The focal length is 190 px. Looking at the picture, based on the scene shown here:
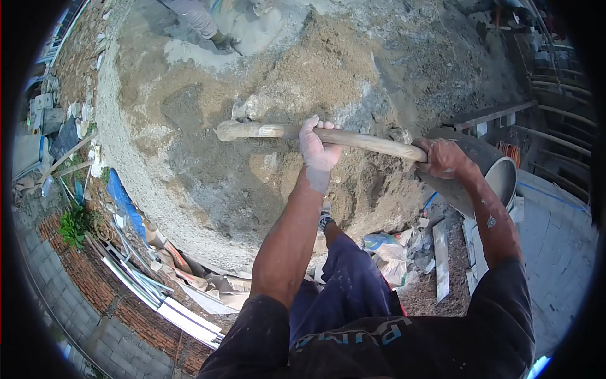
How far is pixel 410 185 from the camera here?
1.34 metres

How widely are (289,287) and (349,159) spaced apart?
28.51 inches

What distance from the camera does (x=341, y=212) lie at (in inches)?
40.59

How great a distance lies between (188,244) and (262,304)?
1.27m

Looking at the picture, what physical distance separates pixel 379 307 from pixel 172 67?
1343mm

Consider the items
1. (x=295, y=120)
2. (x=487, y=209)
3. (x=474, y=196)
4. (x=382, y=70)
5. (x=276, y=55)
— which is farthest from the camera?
(x=382, y=70)

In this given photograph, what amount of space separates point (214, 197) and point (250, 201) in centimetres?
18.5

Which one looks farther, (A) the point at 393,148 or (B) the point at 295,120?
(B) the point at 295,120

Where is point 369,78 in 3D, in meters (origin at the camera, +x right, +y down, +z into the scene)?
(0.303, -0.516, 0.813)

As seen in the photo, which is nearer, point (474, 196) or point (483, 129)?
point (474, 196)

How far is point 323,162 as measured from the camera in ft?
1.23

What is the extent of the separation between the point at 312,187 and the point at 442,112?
57.12 inches

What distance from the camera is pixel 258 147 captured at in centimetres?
54.3

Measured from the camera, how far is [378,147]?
37.3cm

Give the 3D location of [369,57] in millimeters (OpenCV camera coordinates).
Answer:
(303, -622, 776)

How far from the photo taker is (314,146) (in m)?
0.38

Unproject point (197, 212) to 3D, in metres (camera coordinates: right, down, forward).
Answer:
(-0.539, 0.136, 0.835)

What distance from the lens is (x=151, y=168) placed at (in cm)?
70.5

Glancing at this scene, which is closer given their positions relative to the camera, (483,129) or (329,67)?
(329,67)

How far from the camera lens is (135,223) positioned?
143.3cm

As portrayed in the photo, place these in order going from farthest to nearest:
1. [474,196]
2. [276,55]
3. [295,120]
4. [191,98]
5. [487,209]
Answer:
[276,55] > [191,98] > [295,120] > [474,196] > [487,209]

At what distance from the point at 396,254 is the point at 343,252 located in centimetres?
102.4

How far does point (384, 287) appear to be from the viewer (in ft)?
1.59
